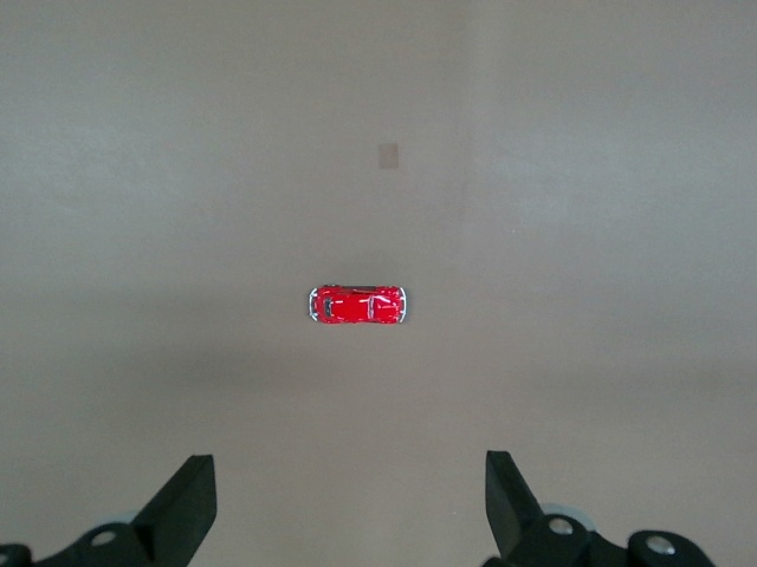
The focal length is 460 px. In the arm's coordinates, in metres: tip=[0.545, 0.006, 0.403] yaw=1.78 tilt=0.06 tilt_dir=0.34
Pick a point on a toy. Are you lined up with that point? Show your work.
Toy: pixel (357, 304)
Going straight down, the gripper lands at: (371, 294)
Gap right in the picture ≈ -0.015 m
Gap up in the picture ≈ -0.010 m
Picture right, in the arm's axes = (cos(yaw), sin(yaw)) = (cos(1.78), sin(1.78)) = (-0.208, 0.978)
Picture up, in the arm's axes = (-sin(yaw), cos(yaw)) = (-0.978, -0.208)
Move = gap right × picture right + gap up × picture up = -0.015 × (-0.208, 0.978) + (-0.010) × (-0.978, -0.208) = (0.013, -0.013) m
New position = tip + move = (0.545, 0.006) + (0.013, -0.013) = (0.558, -0.007) m
Length of the move = √(0.013² + (-0.013)²) = 0.018 m
Lined up (within 0.02 m)? 0.018 < 0.02, so yes
